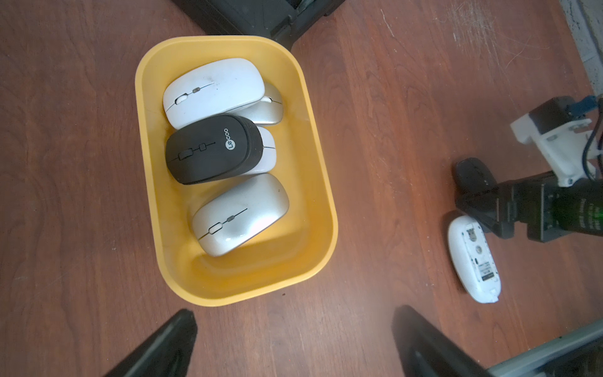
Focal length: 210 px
Along the approach direction, how far must the gripper still advance to reach the storage box @ x=319, y=163? No need to be exact. Answer in a sentence. The storage box @ x=319, y=163 is 150 millimetres ahead.
how far ahead along the gripper direction is the white mouse @ x=475, y=260
No need to be exact. Tell me briefly. Something like 158 millimetres.
how far to strafe and how far to raise or lower to aim at the storage box @ x=319, y=163
No need to be exact. Tell me briefly. 24 millimetres right and 14 millimetres up, roughly.
What lateral correction lines the TCP up with the white mouse @ x=475, y=260? No need to be exact. Tell me briefly. Roughly 246 millimetres right for the white mouse @ x=475, y=260.
